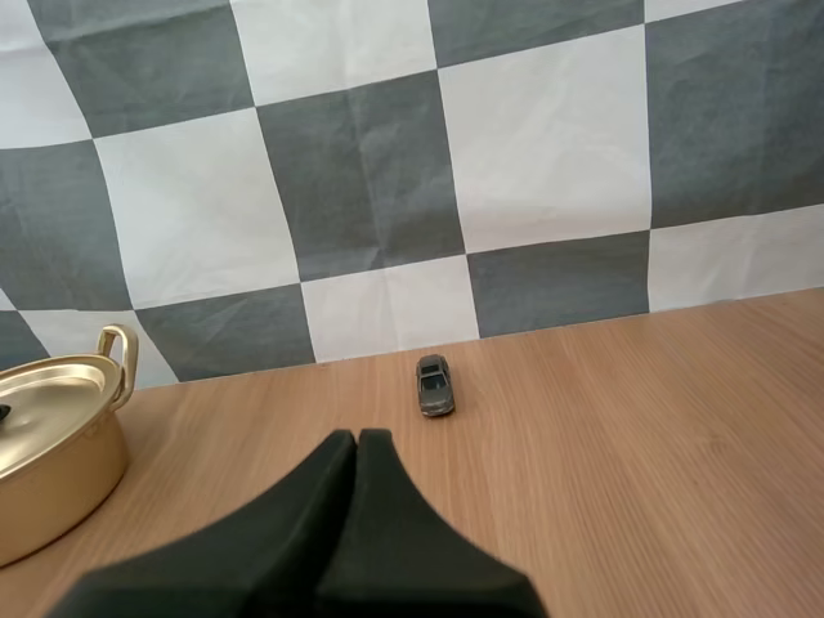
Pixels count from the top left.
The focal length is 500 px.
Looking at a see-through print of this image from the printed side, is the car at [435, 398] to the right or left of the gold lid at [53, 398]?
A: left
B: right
B: right
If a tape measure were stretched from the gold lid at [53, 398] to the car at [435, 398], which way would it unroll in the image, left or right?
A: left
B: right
B: right
